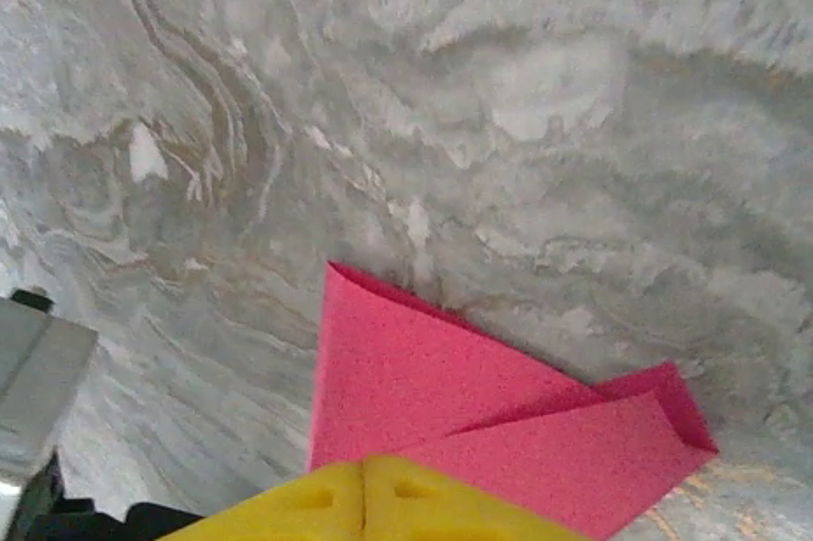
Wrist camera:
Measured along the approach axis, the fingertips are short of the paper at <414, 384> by 4.3 cm.
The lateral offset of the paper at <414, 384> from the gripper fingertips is 1.1 cm to the right.
